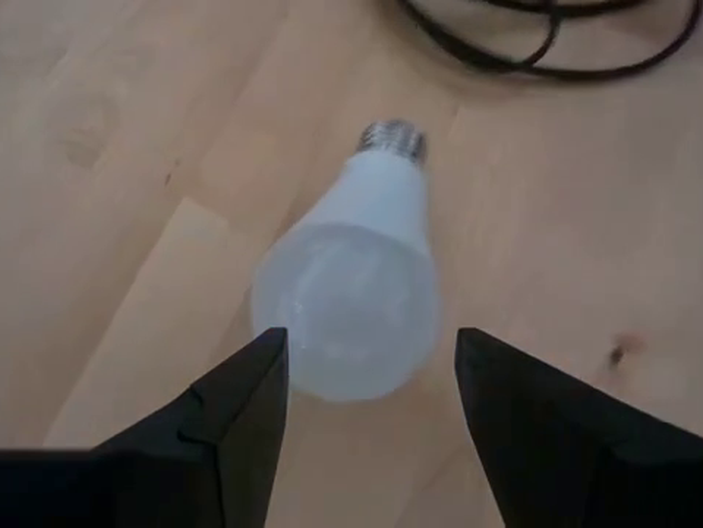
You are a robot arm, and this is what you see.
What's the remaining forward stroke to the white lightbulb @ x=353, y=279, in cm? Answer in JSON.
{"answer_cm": 1.8}
